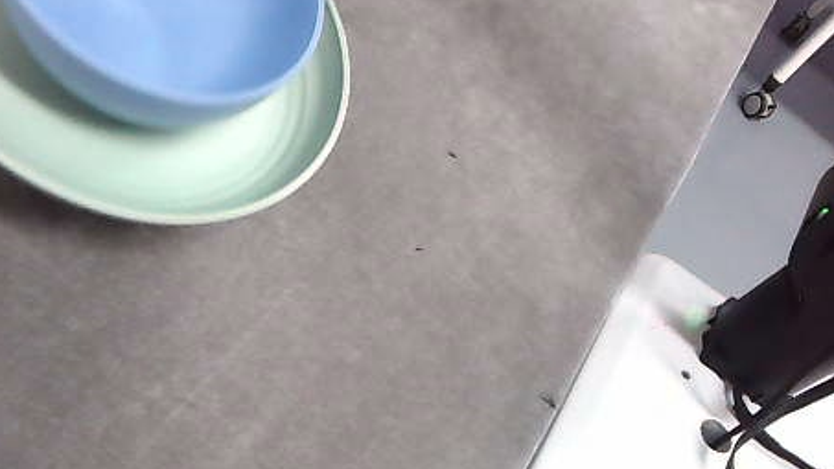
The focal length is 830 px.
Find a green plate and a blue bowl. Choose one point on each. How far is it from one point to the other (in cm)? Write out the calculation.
Green plate: at (155, 179), depth: about 40.3 cm
Blue bowl: at (155, 11), depth: about 42.4 cm
Gap across the image: about 8.9 cm
Depth gap = 42.4 - 40.3 = 2.1 cm
Distance = sqrt(gap across the image^2 + depth gap^2) = sqrt(8.9^2 + 2.1^2) = 9.1 cm
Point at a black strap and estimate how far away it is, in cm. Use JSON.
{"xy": [803, 464], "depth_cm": 46.7}
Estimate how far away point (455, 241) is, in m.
0.463
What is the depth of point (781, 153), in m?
2.022
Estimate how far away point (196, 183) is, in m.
0.411
